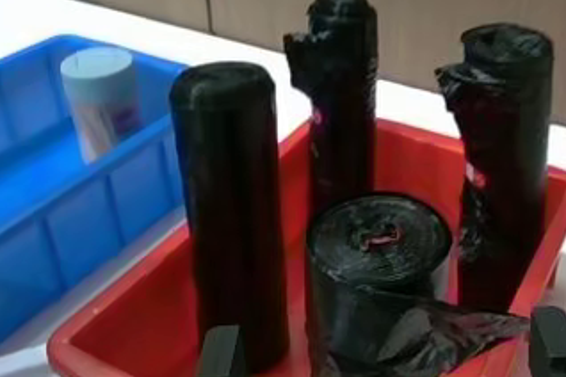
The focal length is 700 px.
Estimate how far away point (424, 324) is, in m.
0.199
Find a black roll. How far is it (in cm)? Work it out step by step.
Position in the image: (221, 100)
Endpoints: (189, 220), (278, 213)
Size in pixels = √((278 - 189)² + (220 - 213)²) = 89 px
Actual size ≈ 4.0 cm
Depth = focal length × actual size / size in pixels = 700 × 4.0 / 89 = 31.5 cm
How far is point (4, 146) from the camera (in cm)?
52.8
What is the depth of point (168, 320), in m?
0.347
